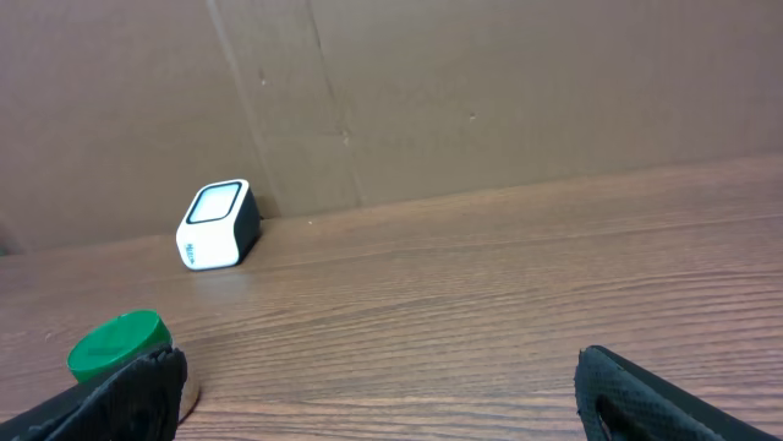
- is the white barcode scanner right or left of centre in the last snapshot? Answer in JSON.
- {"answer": "left"}
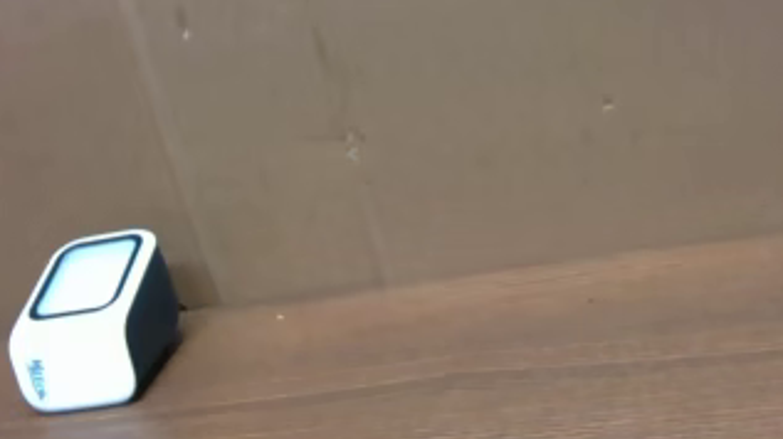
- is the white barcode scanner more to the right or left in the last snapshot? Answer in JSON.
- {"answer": "left"}
